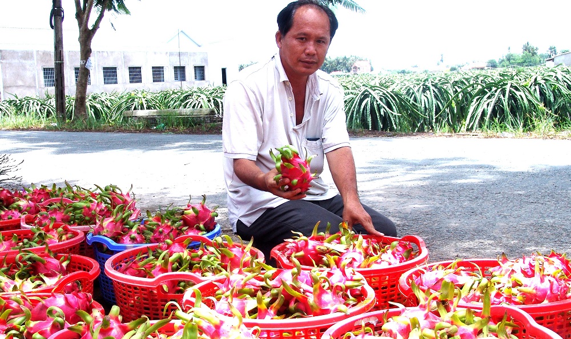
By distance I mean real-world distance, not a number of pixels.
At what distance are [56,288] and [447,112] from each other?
33.5 feet

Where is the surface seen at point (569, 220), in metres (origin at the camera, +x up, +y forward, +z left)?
(-0.39, 4.24, -2.21)

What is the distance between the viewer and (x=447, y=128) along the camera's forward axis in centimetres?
1097

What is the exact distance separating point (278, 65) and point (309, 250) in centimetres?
125

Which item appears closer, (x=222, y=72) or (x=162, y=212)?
(x=162, y=212)

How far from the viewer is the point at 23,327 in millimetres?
1647

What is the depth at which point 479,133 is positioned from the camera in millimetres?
10594

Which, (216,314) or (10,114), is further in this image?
(10,114)

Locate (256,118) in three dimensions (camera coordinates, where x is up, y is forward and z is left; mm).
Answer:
(272, 2939, 155)

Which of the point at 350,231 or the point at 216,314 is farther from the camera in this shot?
the point at 350,231

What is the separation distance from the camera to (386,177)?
21.3ft

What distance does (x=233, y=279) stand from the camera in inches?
70.6

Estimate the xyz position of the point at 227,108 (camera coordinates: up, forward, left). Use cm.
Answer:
(33, 295, 31)

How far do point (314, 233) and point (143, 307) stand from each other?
2.47ft

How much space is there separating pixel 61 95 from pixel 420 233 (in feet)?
45.5

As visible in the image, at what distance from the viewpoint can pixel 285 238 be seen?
113 inches

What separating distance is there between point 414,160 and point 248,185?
523 cm

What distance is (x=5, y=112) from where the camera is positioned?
18.1 m

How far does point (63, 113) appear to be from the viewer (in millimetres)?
15586

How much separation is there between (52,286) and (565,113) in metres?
10.9

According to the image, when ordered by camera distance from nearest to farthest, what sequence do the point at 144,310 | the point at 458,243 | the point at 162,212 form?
1. the point at 144,310
2. the point at 458,243
3. the point at 162,212

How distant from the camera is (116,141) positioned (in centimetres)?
1158

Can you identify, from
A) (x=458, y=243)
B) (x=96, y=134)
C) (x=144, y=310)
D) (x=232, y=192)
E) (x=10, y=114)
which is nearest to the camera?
(x=144, y=310)
